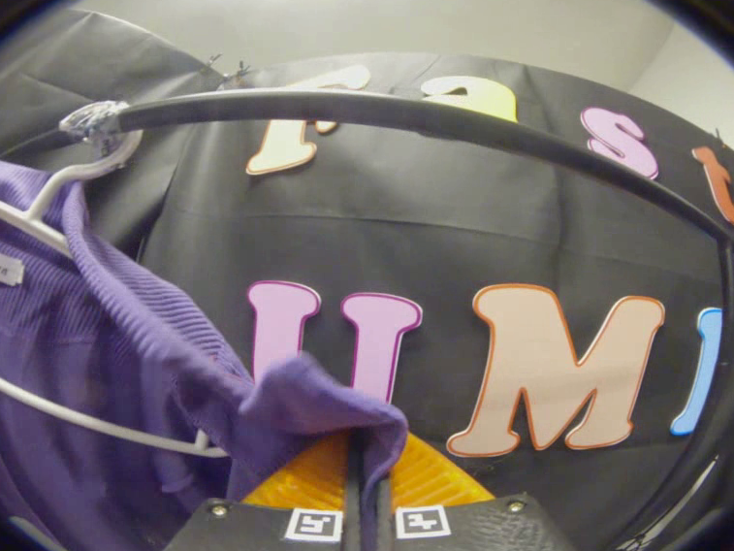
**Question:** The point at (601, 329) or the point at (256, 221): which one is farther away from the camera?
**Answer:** point at (256, 221)

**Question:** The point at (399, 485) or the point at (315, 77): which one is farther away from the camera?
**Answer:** point at (315, 77)

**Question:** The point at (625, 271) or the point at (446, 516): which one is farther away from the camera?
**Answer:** point at (625, 271)

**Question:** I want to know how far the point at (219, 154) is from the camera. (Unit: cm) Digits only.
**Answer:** 64.6

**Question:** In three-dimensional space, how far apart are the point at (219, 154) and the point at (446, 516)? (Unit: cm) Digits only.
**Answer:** 81.5

